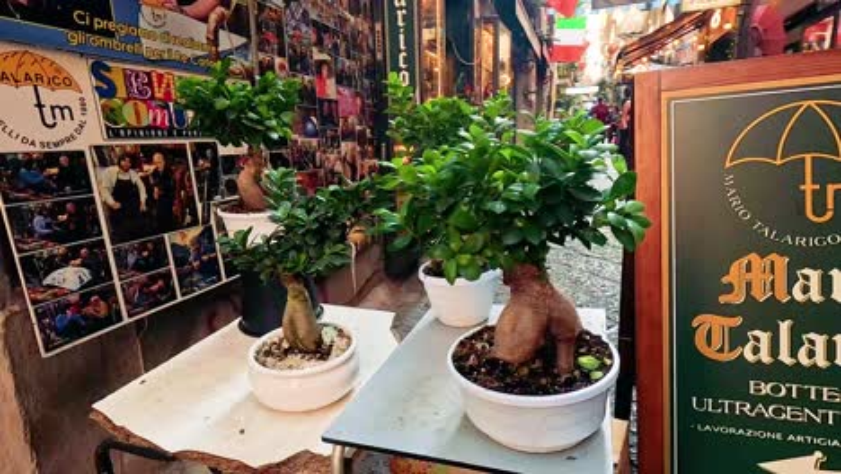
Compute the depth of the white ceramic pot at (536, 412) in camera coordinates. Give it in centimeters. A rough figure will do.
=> 72 centimeters
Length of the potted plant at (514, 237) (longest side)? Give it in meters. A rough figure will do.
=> 0.45 meters
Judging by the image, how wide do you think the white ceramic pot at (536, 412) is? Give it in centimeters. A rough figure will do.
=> 18 centimeters
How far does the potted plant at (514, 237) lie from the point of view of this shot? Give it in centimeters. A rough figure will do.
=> 69 centimeters
